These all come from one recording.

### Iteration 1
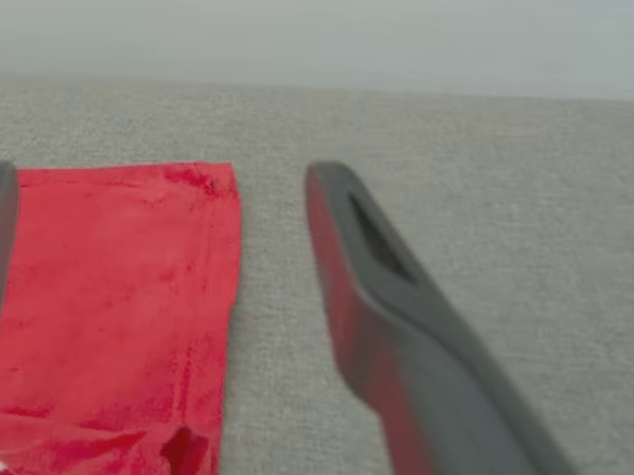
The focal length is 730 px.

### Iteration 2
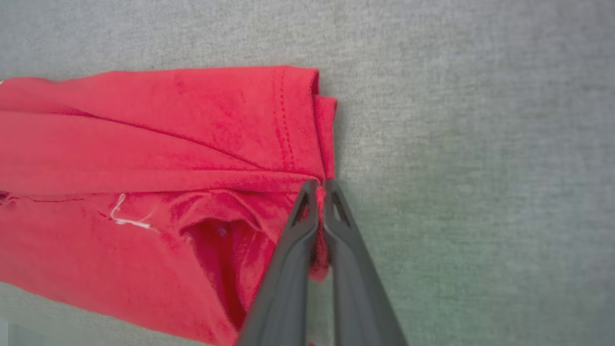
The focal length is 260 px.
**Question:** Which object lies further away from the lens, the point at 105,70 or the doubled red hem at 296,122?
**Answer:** point at 105,70

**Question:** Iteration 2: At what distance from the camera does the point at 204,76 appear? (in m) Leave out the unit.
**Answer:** 0.123

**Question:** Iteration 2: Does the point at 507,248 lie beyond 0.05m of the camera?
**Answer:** Yes.

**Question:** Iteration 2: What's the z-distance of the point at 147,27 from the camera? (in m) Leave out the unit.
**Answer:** 0.144

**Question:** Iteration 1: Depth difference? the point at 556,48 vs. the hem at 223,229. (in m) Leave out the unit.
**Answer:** 0.284

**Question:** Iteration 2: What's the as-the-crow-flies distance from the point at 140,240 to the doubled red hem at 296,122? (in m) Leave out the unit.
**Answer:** 0.118

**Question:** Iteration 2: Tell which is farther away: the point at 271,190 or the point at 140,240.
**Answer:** point at 140,240

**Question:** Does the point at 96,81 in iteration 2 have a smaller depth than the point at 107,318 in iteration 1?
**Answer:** Yes.

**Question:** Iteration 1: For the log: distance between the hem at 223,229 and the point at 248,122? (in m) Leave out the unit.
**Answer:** 0.107

